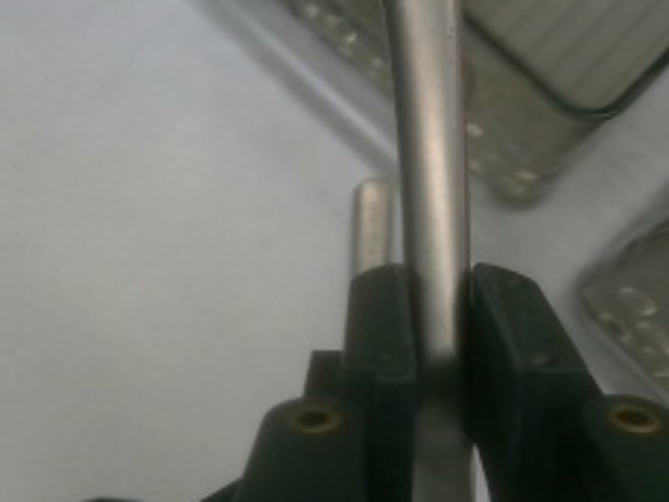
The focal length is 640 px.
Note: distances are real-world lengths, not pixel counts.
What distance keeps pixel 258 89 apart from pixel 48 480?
5.85 inches

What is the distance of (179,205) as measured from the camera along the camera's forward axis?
0.225m

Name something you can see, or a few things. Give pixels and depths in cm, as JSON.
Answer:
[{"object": "smooth curved steel utensil handle", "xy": [427, 141], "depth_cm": 8.7}]

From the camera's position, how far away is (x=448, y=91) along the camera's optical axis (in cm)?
8.7

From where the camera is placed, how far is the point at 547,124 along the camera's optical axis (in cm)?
22.0

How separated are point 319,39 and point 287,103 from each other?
1.07 inches

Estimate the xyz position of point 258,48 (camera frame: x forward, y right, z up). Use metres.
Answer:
(0.236, -0.027, 0.074)

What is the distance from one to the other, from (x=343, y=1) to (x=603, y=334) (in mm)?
149

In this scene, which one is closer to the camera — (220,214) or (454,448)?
(454,448)

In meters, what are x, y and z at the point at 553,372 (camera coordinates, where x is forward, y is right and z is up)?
(0.069, 0.024, -0.013)

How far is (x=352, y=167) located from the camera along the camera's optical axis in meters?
0.224

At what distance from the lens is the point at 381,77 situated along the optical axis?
22.4 centimetres

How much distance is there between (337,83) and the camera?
0.231m

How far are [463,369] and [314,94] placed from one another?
163mm

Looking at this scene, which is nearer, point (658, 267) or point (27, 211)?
point (658, 267)

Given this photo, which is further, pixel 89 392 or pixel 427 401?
pixel 89 392

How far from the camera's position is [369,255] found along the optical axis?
0.697 ft

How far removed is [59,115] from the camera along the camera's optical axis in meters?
0.235
